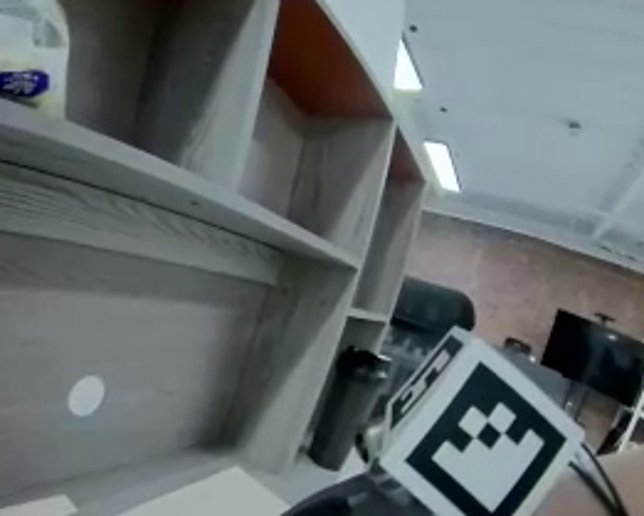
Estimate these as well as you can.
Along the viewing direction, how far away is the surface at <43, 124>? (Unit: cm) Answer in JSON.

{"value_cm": 14.2}

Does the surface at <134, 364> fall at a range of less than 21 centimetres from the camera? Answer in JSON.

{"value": false}

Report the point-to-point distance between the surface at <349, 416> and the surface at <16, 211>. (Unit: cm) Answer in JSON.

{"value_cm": 59.0}

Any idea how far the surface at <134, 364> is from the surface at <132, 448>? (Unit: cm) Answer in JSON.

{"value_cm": 12.8}

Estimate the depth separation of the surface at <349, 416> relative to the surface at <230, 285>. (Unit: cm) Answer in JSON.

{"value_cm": 13.4}

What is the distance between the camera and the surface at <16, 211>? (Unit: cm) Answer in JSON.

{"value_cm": 22.3}

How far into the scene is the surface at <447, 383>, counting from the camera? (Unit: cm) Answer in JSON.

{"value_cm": 15.2}

